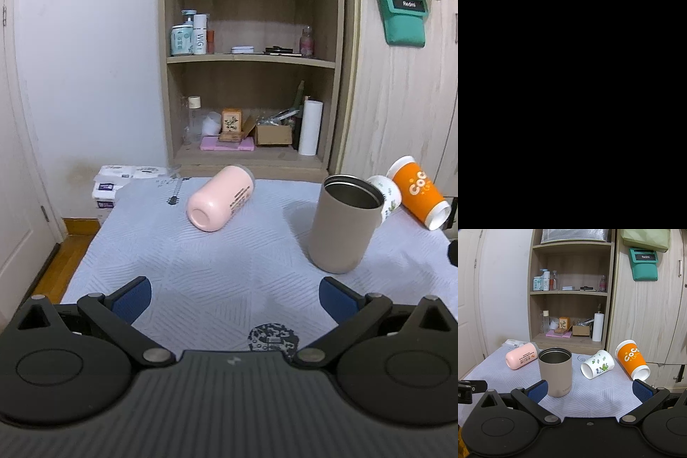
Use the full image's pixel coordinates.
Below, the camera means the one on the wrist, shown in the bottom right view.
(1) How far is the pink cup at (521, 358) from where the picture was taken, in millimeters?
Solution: 367 mm
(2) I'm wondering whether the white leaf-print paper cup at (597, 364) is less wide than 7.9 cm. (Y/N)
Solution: Y
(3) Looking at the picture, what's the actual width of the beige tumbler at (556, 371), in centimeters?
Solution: 7.1 cm
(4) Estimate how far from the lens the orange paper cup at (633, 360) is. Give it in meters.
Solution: 0.380 m
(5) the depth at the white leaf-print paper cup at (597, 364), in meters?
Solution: 0.361 m
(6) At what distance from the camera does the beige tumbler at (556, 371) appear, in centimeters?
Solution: 25.8 cm
